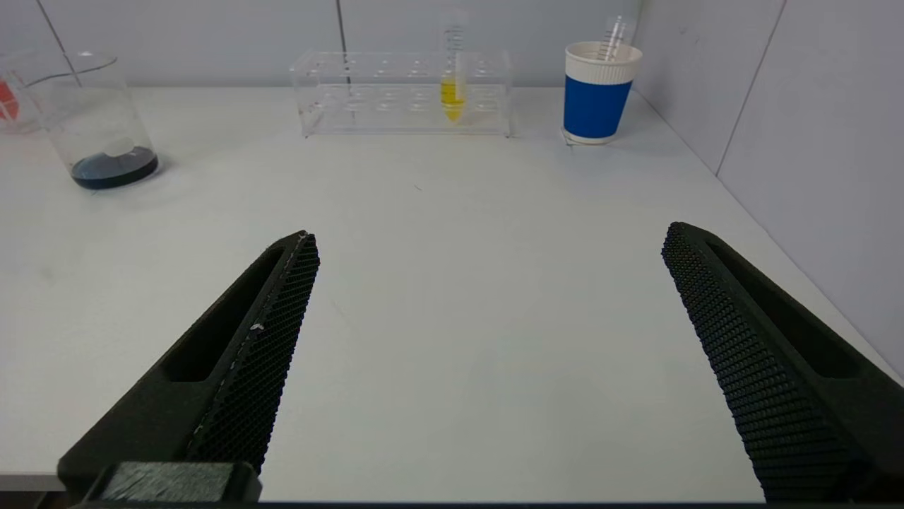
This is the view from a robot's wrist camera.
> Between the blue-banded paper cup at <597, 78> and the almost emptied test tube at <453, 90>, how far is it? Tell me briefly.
Roughly 15.0 cm in a straight line.
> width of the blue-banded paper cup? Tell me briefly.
6.2 cm or so.
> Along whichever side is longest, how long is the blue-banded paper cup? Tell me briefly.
Looks like 8.7 cm.
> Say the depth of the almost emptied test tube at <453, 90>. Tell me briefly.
Depth: 50.0 cm.
